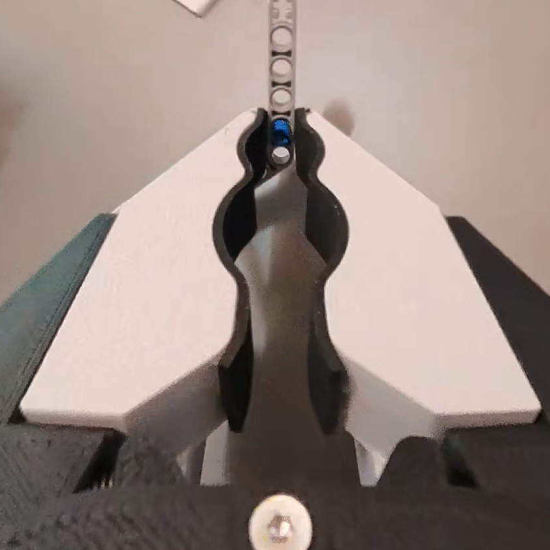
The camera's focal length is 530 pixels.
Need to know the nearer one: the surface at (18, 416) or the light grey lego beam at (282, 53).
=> surface at (18, 416)
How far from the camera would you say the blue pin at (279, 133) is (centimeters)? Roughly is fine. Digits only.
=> 14
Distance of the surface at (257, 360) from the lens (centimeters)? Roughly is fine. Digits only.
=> 16
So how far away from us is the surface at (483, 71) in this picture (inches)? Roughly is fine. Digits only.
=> 6
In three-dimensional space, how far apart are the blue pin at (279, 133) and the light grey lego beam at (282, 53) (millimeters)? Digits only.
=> 21
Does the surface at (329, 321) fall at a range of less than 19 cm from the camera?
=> yes
